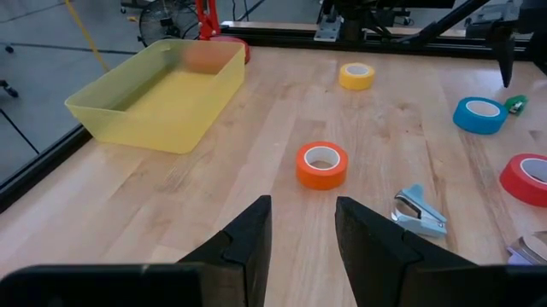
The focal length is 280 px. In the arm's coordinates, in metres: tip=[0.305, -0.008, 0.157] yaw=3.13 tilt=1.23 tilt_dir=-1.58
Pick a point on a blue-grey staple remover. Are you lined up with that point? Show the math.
Blue-grey staple remover: at (419, 214)
Where the gripper would land if lowered vertically: below the picture
Error right in the picture ≈ 0.132 m
Error up in the picture ≈ 0.105 m
Picture right, in the arm's axes = (cos(yaw), sin(yaw)) = (cos(3.13), sin(3.13)) = (-1.000, 0.012)
Picture up, in the arm's axes = (-sin(yaw), cos(yaw)) = (-0.012, -1.000)
Move = error right * picture right + error up * picture up = 0.132 * (-1.000, 0.012) + 0.105 * (-0.012, -1.000) = (-0.133, -0.103) m
Target = tip + move = (0.305, -0.008) + (-0.133, -0.103) = (0.172, -0.111) m
Length of the move = sqrt((-0.133)^2 + (-0.103)^2) = 0.168 m
Lined up (within 0.02 m)? 0.168 >= 0.02, so no
